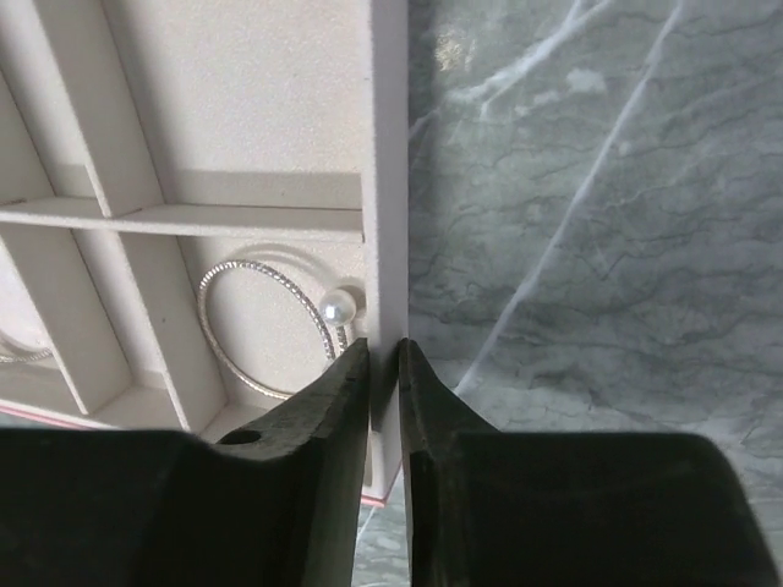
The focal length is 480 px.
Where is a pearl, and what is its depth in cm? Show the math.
Position in the image: (338, 305)
Edge pixels: (325, 321), (351, 295)
Size in the image = sqrt((351 - 325)^2 + (321 - 295)^2) = 37 px
Actual size: about 1.2 cm
Depth = focal length * actual size / size in the image = 480 * 1.2 / 37 = 15.6 cm
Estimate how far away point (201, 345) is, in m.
0.176
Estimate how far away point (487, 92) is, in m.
0.122
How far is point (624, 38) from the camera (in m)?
0.109
